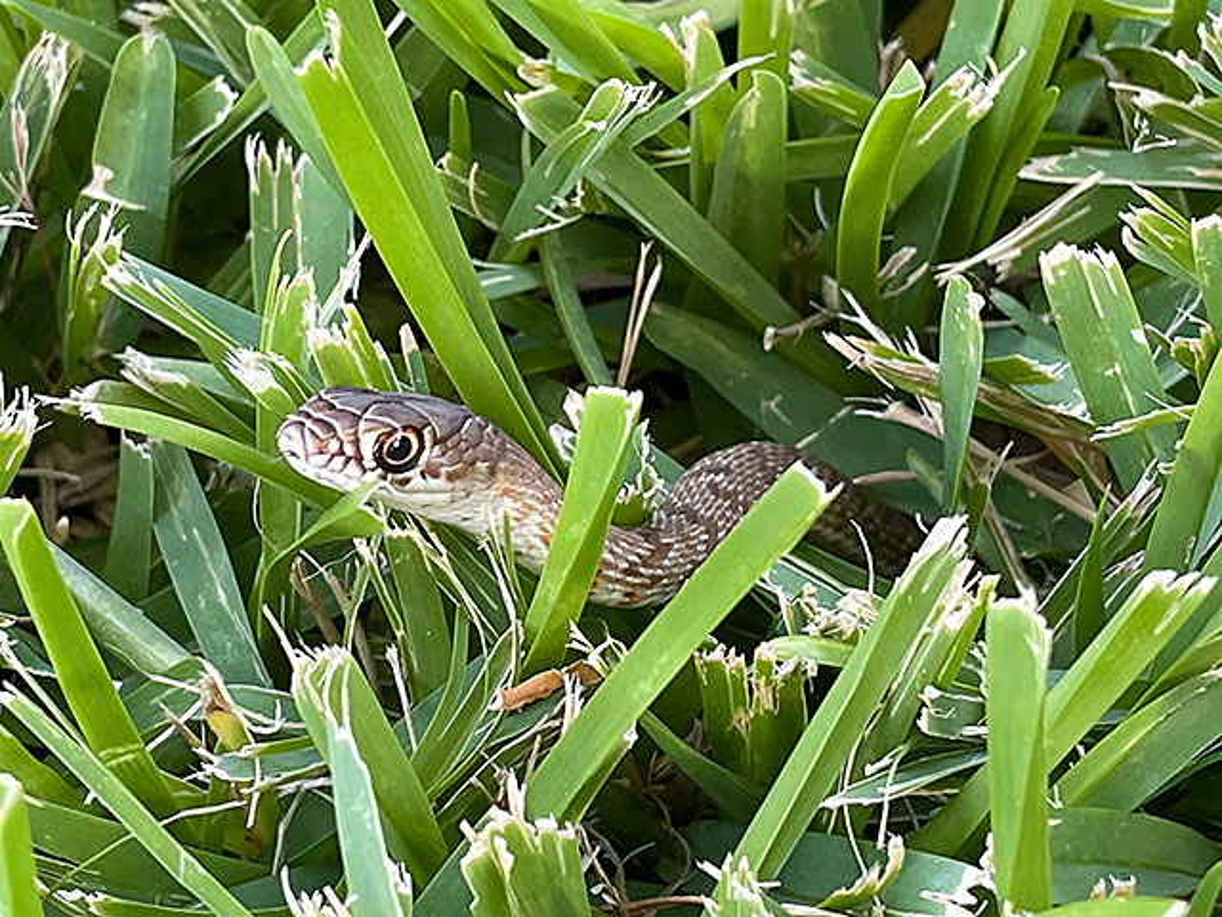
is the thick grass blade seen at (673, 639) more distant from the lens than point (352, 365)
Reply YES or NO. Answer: NO.
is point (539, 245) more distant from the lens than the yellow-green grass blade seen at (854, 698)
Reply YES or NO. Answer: YES.
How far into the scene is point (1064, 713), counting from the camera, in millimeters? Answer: 249 millimeters.
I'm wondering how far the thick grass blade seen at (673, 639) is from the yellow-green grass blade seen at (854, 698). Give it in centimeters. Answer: 2.0 centimeters.
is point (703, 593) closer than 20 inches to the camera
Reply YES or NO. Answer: YES.
